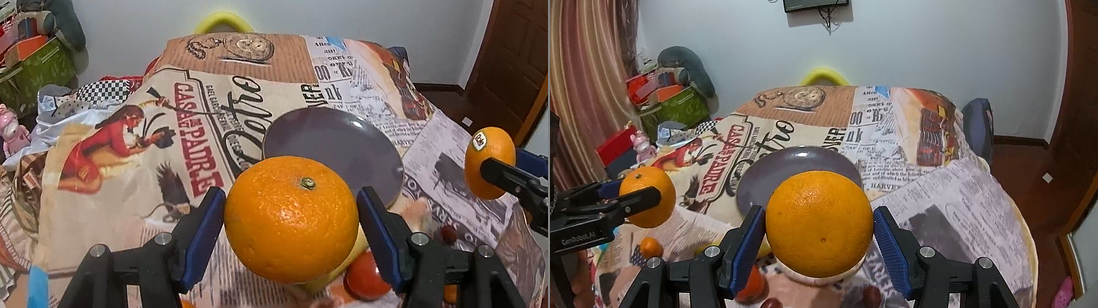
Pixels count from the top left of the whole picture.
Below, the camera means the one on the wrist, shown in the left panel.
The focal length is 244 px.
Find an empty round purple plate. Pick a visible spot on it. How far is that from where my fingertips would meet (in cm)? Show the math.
Where the fingertips would meet: at (292, 191), depth ≈ 13.1 cm
Empty round purple plate: at (331, 138), depth ≈ 35.5 cm
Ahead = object depth − fingertip depth = 35.5 − 13.1 = 22.4 cm
Right of the fingertips ≈ 5.8 cm
Down from the fingertips ≈ -1.9 cm
Straight-line distance = √(ahead² + right² + down²) = √(22.4² + 5.8² + (-1.9)²) = 23.2 cm
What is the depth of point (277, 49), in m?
0.594
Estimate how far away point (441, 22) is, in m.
1.486
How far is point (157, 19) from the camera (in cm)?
108.0
